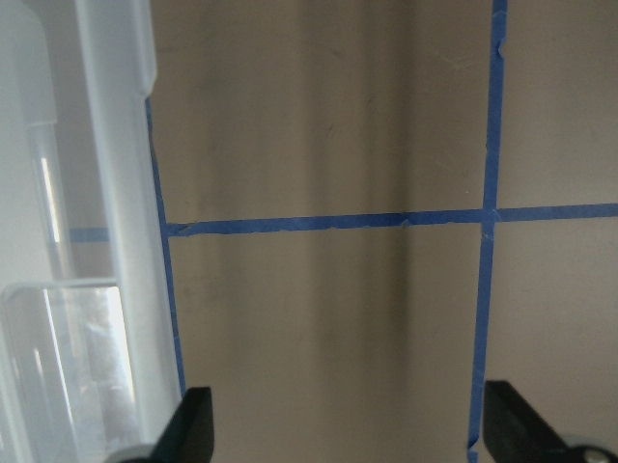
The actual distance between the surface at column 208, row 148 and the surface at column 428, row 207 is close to 16 cm.
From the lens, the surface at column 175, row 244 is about 32 cm away.
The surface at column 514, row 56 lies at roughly 30 cm from the camera.
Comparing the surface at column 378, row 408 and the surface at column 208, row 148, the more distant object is the surface at column 378, row 408.
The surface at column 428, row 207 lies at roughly 33 cm from the camera.
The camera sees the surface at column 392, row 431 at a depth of 37 cm.
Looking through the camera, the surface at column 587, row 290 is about 35 cm away.
